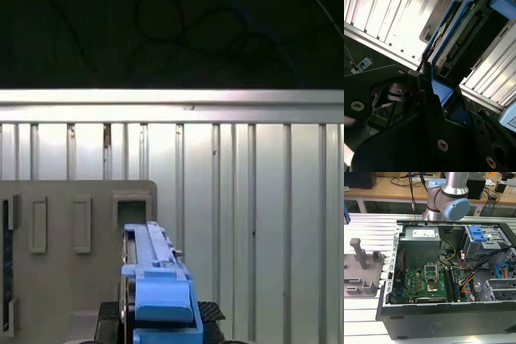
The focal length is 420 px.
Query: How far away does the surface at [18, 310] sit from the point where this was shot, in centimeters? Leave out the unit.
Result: 43.1
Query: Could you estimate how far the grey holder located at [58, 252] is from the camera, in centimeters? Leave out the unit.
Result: 43.5
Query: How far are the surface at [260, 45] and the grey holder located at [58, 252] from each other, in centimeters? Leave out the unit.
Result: 106.0
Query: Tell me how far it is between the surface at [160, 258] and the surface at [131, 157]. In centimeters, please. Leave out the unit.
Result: 29.6
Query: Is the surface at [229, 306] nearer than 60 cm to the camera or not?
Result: yes
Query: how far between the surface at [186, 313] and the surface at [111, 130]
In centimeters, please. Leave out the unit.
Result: 34.4
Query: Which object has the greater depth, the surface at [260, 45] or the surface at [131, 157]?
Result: surface at [260, 45]
